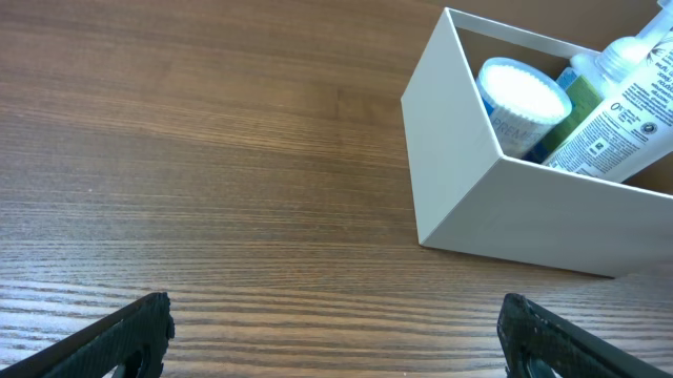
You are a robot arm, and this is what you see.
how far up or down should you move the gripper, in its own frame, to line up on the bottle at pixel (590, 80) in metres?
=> up: 0.029 m
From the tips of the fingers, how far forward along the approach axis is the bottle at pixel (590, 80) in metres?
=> 0.231 m
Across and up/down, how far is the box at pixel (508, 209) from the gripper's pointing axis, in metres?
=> right: 0.109 m, down: 0.034 m
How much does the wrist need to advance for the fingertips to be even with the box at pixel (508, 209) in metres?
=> 0.118 m
